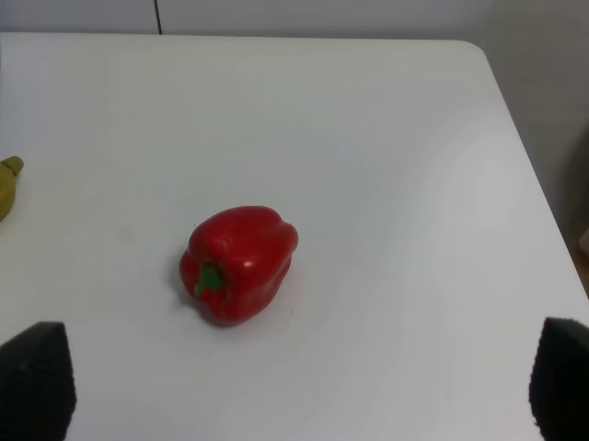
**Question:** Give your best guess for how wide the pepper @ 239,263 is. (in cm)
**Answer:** 9.0 cm.

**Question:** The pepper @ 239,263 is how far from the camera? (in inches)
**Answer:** 14.6 in.

